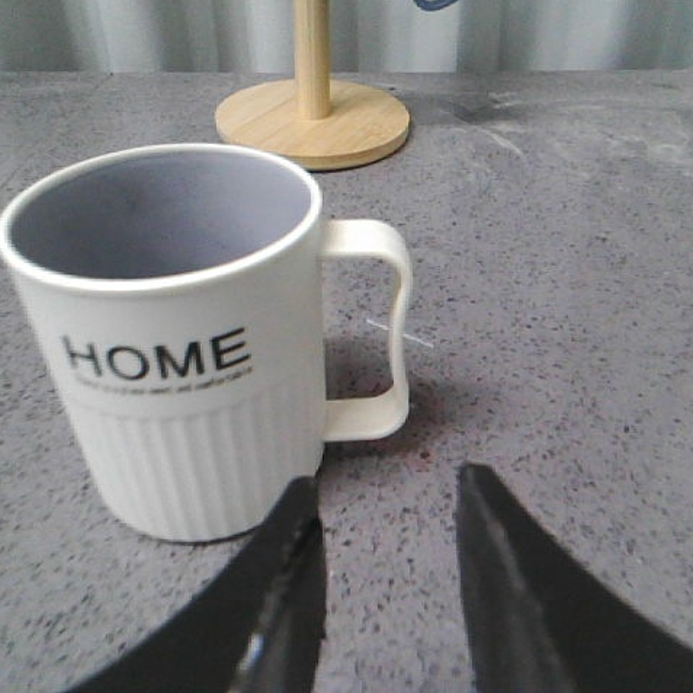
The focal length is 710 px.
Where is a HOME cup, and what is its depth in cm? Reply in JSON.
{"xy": [164, 263], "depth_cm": 23.7}
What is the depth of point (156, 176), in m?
0.225
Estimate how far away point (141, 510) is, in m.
0.214
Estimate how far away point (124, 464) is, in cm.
20.0
